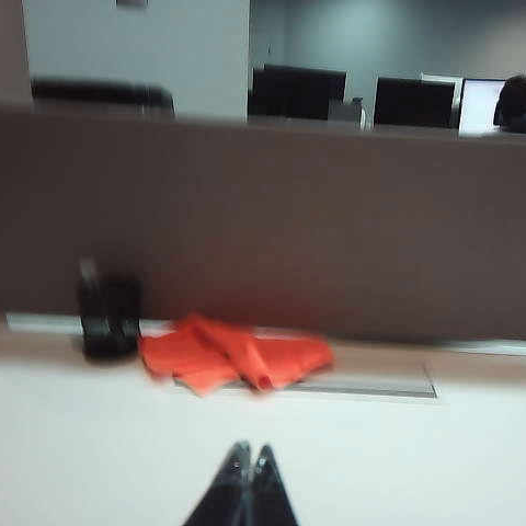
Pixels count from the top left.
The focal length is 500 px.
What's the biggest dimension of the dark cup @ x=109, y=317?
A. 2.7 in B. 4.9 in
B.
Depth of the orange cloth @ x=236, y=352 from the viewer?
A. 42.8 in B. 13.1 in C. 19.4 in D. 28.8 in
D.
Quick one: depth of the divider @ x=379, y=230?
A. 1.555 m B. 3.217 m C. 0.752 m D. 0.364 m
C.
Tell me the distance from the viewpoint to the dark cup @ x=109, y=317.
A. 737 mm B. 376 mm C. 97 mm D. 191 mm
A.
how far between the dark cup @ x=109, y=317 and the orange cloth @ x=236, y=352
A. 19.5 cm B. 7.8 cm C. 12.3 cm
A.
